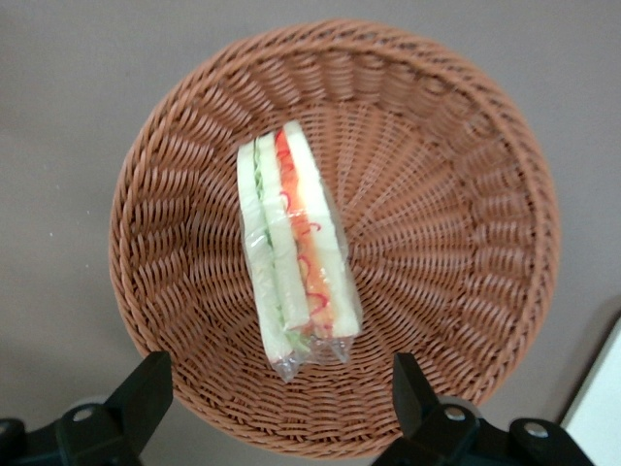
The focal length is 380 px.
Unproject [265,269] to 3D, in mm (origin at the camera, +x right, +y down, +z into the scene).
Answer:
(-24, 16, 189)

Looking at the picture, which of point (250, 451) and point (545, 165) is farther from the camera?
point (250, 451)

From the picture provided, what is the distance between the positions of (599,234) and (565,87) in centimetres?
11.7

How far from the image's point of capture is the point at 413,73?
0.228 m

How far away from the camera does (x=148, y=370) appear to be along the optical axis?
0.428 feet

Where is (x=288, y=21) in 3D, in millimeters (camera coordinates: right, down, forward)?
(-18, -155, 269)

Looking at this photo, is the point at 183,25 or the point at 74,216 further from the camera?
the point at 74,216

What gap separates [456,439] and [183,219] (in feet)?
0.779

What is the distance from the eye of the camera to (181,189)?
0.266m

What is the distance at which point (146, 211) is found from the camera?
249mm

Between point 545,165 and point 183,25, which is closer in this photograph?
point 545,165

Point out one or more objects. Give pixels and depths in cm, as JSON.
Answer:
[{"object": "sandwich", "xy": [291, 252], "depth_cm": 18.7}, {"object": "basket", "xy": [446, 194], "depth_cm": 27.7}]

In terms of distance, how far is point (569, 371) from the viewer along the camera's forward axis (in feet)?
1.041

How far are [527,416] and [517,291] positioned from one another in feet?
0.480

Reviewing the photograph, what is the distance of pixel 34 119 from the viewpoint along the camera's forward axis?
281 mm

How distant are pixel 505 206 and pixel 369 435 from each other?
19.0 cm

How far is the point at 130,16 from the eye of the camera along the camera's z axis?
0.878 ft

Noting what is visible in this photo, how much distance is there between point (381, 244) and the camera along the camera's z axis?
283 millimetres
